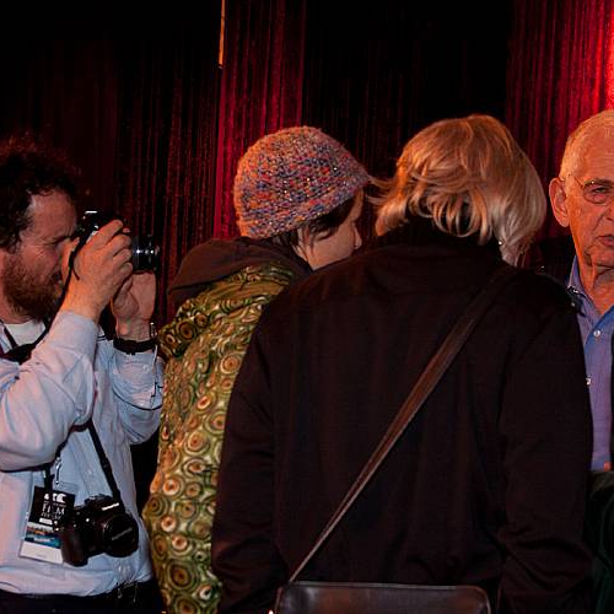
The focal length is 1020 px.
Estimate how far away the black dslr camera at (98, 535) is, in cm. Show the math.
Edge pixels: (58, 530), (139, 530)
Actual span ≈ 16.9 cm
Apparent span = 139 - 58 = 81 px
Depth = focal length * actual span / apparent span = 1020 * 16.9 / 81 = 212.8 cm
